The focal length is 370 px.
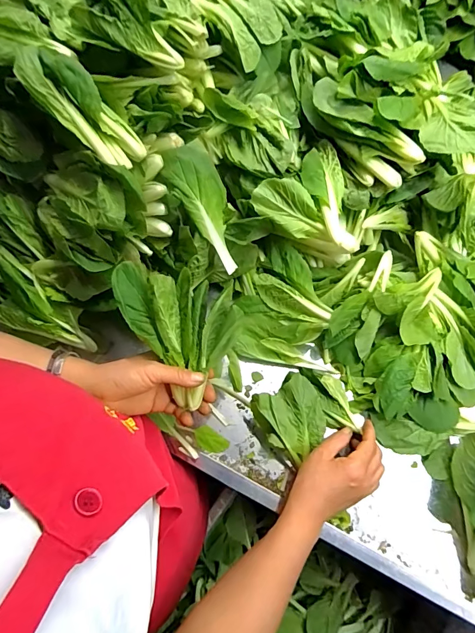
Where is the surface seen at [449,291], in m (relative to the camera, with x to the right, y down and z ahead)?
(0.279, -0.033, 0.492)

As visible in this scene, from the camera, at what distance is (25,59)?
1.340ft

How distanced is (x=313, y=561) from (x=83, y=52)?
0.822 metres

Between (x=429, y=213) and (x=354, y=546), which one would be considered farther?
(x=429, y=213)

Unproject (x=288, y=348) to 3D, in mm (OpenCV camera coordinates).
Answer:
(69, 44, 503)

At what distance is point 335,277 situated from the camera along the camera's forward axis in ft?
1.610

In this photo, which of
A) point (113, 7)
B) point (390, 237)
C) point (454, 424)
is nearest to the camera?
point (113, 7)

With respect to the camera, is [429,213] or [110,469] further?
[429,213]

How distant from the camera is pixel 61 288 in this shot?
1.650 ft

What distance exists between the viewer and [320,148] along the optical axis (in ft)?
1.585

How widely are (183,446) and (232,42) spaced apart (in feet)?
1.666

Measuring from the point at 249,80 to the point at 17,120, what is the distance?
309mm

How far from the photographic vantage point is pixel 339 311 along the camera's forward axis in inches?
18.47

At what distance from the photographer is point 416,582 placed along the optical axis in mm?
419

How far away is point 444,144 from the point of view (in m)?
0.420

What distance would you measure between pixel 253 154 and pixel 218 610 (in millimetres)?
515

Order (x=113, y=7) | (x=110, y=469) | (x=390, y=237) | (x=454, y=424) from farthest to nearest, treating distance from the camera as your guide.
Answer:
(x=390, y=237), (x=454, y=424), (x=113, y=7), (x=110, y=469)

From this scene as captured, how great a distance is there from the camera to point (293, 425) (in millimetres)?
455

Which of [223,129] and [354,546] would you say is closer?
[354,546]

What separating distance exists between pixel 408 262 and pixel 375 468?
11.06 inches

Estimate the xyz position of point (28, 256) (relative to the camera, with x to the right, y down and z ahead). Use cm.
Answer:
(-30.2, -8.6, 53.9)

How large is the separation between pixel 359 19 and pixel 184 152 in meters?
0.271

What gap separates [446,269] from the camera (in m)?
0.486
